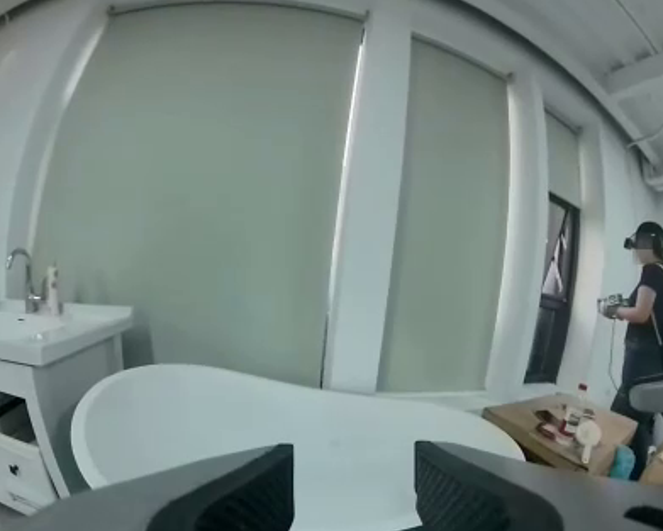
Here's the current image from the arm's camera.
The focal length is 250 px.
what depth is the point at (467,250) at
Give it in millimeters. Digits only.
1319
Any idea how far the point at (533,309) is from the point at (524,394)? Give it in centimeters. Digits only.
66.5
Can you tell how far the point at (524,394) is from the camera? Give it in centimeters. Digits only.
129.6
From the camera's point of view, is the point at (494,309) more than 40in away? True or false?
true
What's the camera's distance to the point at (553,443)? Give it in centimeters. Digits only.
54.9
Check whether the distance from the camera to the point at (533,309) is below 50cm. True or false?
false
